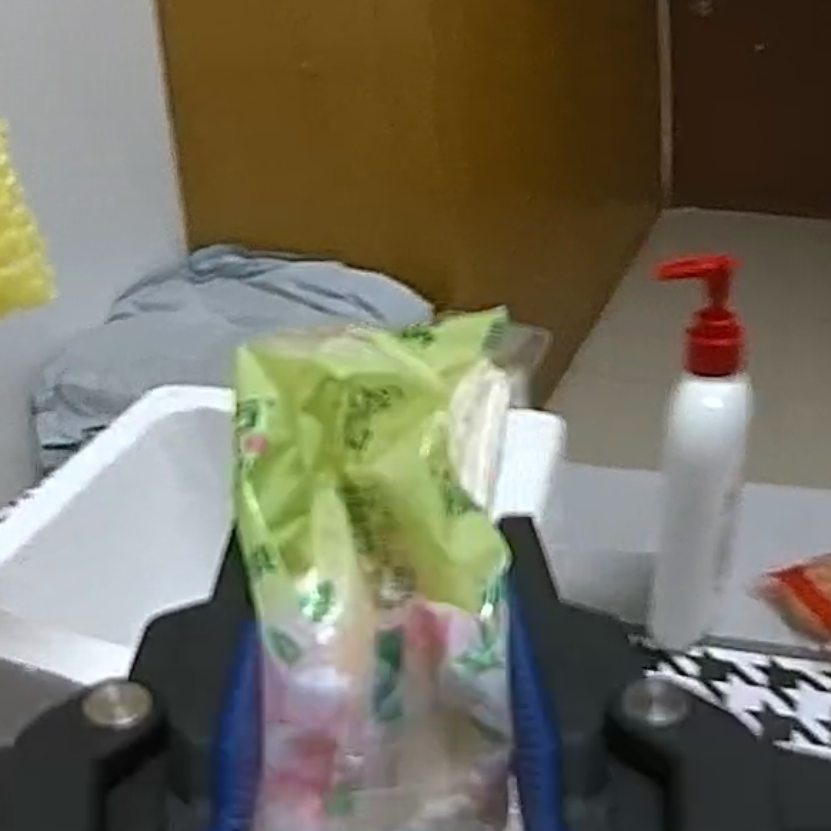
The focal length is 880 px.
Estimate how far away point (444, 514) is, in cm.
10.8
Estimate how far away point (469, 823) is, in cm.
9.4
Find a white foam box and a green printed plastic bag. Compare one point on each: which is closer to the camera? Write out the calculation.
White foam box: pixel (80, 570), depth: about 30.1 cm
Green printed plastic bag: pixel (380, 556), depth: about 10.7 cm
Depths: 10.7 < 30.1
Closer to the camera: green printed plastic bag
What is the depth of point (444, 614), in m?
0.10
